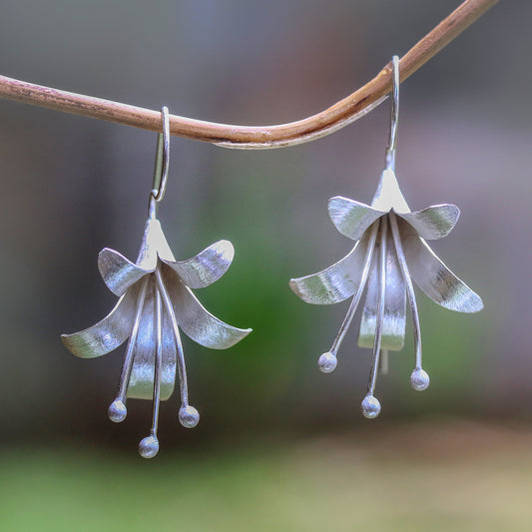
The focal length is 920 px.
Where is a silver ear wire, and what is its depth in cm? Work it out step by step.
Position in the image: (393, 115)
Edges: (391, 170), (396, 56)
Apparent size = sqrt((396 - 391)**2 + (170 - 56)**2) = 114 px
True size ~ 1.3 cm
Distance = focal length * true size / apparent size = 920 * 1.3 / 114 = 10.5 cm
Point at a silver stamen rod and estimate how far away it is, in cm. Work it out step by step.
Position in the image: (370, 399)
Edges: (370, 417), (384, 216)
Apparent size = sqrt((384 - 370)**2 + (417 - 216)**2) = 201 px
True size ~ 2.2 cm
Distance = focal length * true size / apparent size = 920 * 2.2 / 201 = 10.1 cm
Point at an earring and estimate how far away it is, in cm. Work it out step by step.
Position in the image: (385, 268)
Edges: (370, 418), (397, 59)
Apparent size = sqrt((397 - 370)**2 + (418 - 59)**2) = 360 px
True size ~ 4.2 cm
Distance = focal length * true size / apparent size = 920 * 4.2 / 360 = 10.7 cm
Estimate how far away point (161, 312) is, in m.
0.107
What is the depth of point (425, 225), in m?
0.101
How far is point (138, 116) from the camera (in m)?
0.107
